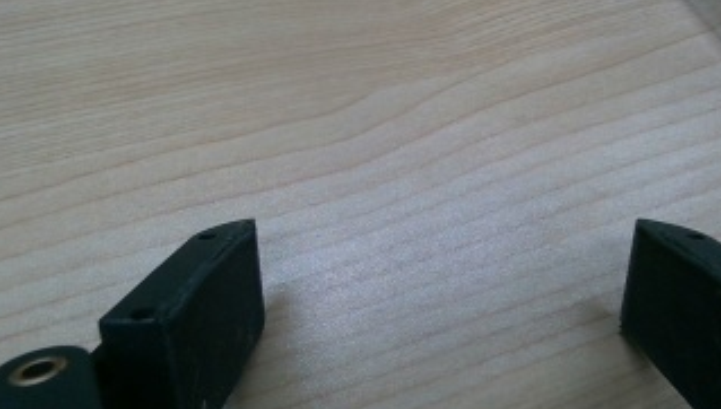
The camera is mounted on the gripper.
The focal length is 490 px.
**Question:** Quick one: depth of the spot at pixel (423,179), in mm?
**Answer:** 127 millimeters

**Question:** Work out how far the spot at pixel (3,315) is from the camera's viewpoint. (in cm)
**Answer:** 11.5 centimeters

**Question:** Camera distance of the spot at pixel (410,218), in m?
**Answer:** 0.122 meters

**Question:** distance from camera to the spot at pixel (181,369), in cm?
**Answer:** 6.6 centimeters

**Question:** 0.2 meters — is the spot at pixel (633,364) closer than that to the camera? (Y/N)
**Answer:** Y

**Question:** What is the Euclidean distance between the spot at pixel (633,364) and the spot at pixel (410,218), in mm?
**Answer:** 61 millimeters

